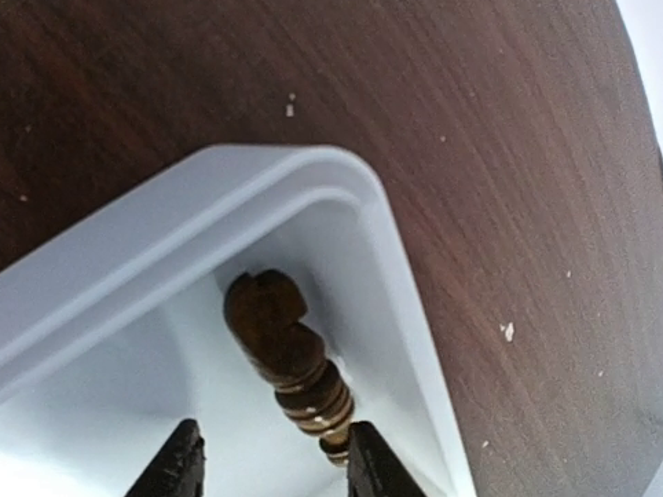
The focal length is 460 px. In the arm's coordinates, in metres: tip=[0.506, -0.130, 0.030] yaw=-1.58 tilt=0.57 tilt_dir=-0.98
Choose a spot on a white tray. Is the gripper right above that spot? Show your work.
White tray: at (29, 402)
Going straight down, the gripper lands at: (248, 411)
Gap right in the image ≈ -0.051 m
Gap up in the image ≈ 0.011 m
Image right, in the arm's axes = (cos(yaw), sin(yaw)) = (cos(-1.58), sin(-1.58)) = (-0.009, -1.000)
Image up, in the arm's axes = (-sin(yaw), cos(yaw)) = (1.000, -0.009)
Move = gap right × image right + gap up × image up = -0.051 × (-0.009, -1.000) + 0.011 × (1.000, -0.009) = (0.011, 0.051) m
Target = tip + move = (0.506, -0.130) + (0.011, 0.051) = (0.517, -0.079) m
Length of the move = √(0.011² + 0.051²) = 0.052 m
Lined up (within 0.02 m)? 0.052 ≥ 0.02, so no
